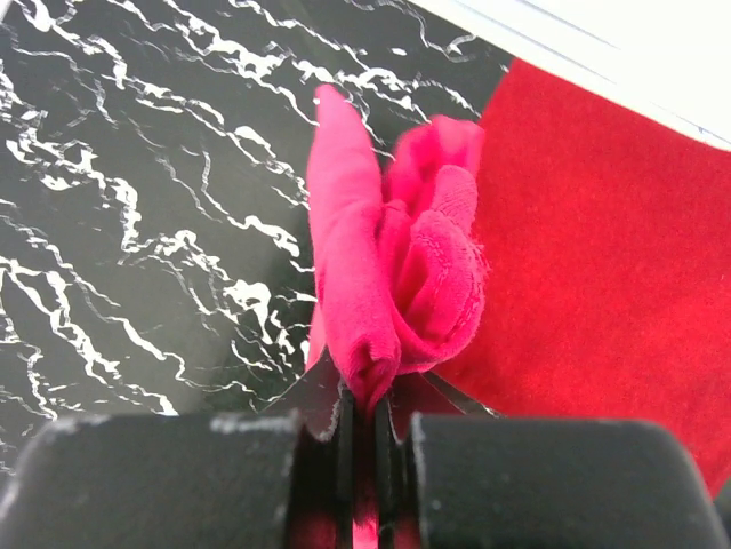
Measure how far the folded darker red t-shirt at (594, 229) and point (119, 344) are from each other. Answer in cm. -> 38.9
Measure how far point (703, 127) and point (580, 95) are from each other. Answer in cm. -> 8.8
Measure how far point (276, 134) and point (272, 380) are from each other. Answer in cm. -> 19.7
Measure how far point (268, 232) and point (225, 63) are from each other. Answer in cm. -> 14.7
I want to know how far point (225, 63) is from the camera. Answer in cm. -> 36.8
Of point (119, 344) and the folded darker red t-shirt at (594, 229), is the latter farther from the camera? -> No
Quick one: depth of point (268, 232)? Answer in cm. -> 35.9
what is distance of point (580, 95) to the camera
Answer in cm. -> 29.6
